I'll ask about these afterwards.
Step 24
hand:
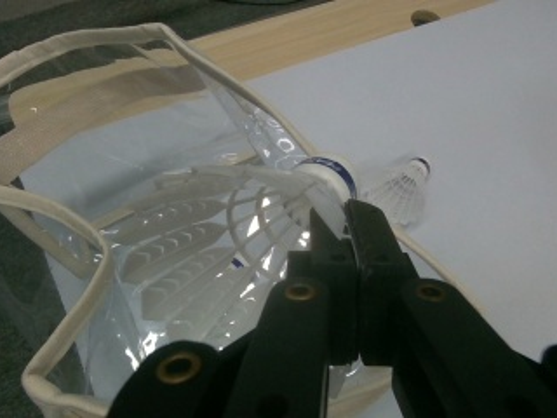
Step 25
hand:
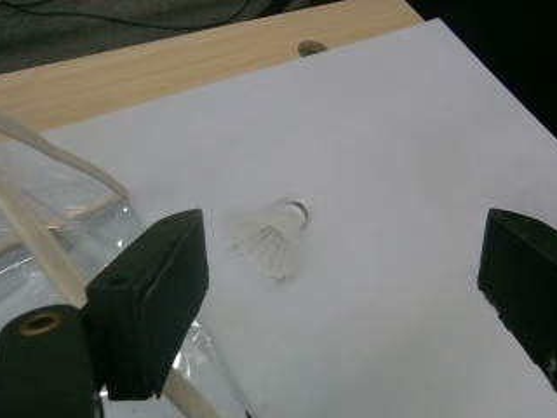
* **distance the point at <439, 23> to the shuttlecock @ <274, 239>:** 492mm
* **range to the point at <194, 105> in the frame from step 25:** 418mm
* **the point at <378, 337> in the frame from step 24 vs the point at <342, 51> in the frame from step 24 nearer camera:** the point at <378, 337> in the frame from step 24
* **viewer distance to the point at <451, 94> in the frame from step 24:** 462mm
